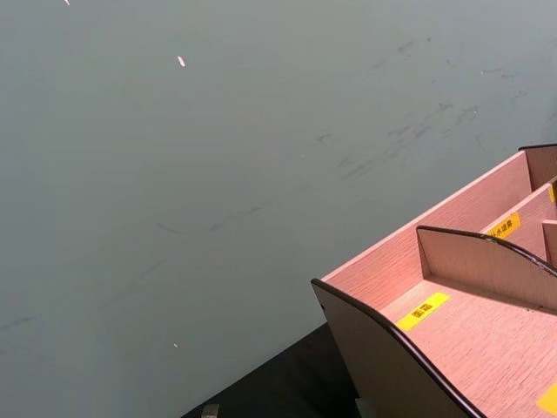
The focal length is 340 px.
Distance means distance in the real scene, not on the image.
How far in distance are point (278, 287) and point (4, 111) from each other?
33.0cm

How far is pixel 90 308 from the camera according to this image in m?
0.358

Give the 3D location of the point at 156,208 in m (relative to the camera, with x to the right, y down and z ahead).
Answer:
(-0.131, 0.005, 0.361)

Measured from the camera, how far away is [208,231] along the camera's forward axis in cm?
38.4

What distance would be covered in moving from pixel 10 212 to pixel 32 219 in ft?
0.061

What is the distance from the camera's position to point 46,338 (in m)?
0.349

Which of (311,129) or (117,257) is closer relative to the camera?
(117,257)

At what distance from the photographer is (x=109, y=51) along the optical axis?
1.052ft

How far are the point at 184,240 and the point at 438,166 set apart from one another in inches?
13.77

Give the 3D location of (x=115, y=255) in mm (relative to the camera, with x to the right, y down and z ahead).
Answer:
(-172, 54, 356)

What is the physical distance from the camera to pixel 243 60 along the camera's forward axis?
0.363m

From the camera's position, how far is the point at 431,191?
476 mm

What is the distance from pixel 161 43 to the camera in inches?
13.15

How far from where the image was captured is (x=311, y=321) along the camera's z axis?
17.63 inches

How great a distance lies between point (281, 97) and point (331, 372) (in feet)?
0.985

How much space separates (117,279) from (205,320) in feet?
0.362

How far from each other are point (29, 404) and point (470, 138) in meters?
0.625

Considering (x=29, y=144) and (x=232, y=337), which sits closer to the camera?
(x=29, y=144)

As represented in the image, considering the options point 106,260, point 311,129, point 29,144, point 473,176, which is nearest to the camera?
point 29,144

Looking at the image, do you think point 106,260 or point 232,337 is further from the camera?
point 232,337

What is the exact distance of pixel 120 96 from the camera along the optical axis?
0.331 meters

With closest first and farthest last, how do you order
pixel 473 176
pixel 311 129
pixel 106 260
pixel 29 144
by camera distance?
pixel 29 144 < pixel 106 260 < pixel 311 129 < pixel 473 176

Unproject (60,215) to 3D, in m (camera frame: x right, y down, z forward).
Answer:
(-0.215, 0.011, 0.333)
